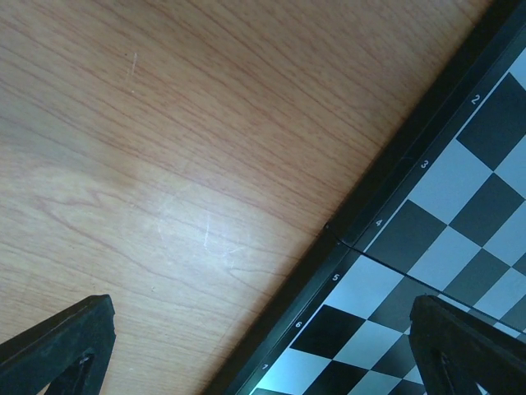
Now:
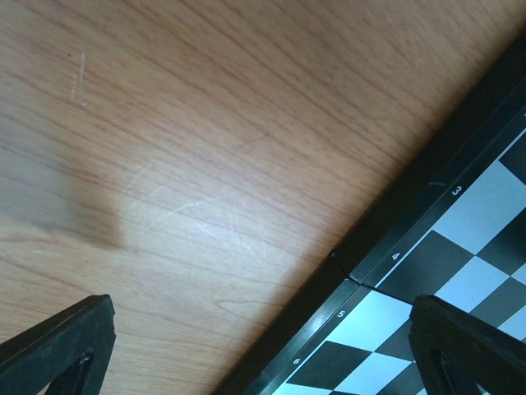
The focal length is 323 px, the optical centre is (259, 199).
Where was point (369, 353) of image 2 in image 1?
[363, 320]
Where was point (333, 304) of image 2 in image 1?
[328, 268]
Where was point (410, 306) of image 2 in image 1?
[397, 274]
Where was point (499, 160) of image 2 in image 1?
[456, 138]
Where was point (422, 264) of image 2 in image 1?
[402, 231]
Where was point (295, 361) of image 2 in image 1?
[297, 325]
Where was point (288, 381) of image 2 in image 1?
[291, 346]
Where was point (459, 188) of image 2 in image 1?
[426, 161]
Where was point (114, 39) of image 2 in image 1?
[158, 43]
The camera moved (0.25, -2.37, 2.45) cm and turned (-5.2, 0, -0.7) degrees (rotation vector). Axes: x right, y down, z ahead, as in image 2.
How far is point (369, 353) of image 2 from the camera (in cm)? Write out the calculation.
Same point in image 1: (363, 320)
Lens distortion: small
With the camera's turn undone = (363, 320) rotated by (5.2, 0, 0.7) degrees = (359, 289)
Shift in y = 289 - 353 = -64 px
Pixels from centre = 289 - 199 = 90 px
Depth = (focal length * move down - pixels from centre * move ahead) / shift = (323 * (-2.37) - 90 * 2.45) / (-64) = (-765.51 - 220.5) / (-64) = -986.01 / (-64) = 15.4 cm
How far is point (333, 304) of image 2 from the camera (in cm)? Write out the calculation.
Same point in image 1: (328, 268)
Lens distortion: small
With the camera's turn undone = (328, 268) rotated by (5.2, 0, 0.7) degrees = (326, 239)
Shift in y = 239 - 304 = -65 px
Pixels from centre = 239 - 199 = 40 px
Depth = (focal length * move down - pixels from centre * move ahead) / shift = (323 * (-2.37) - 40 * 2.45) / (-65) = (-765.51 - 98) / (-65) = -863.51 / (-65) = 13.3 cm
